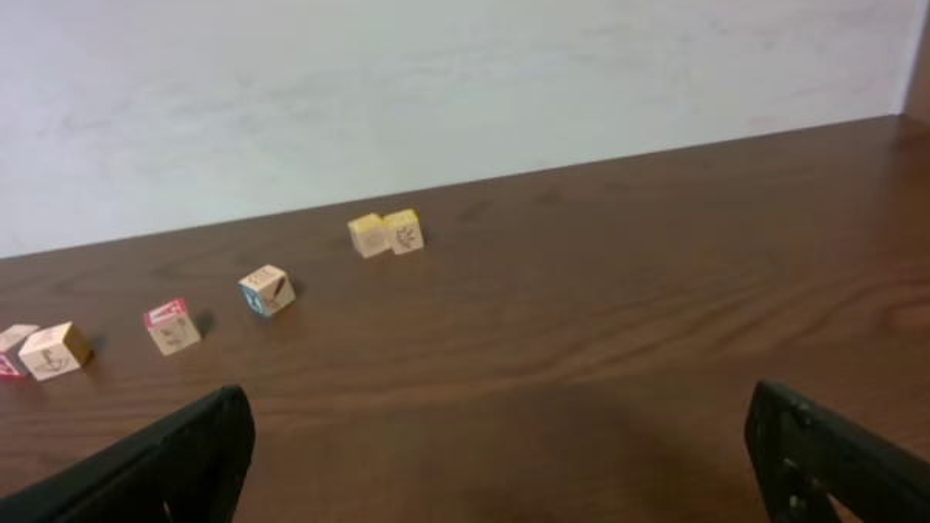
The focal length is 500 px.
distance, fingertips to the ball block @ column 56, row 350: 44.6 cm
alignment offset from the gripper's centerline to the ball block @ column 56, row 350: 33.8 cm to the left, 16.5 cm down
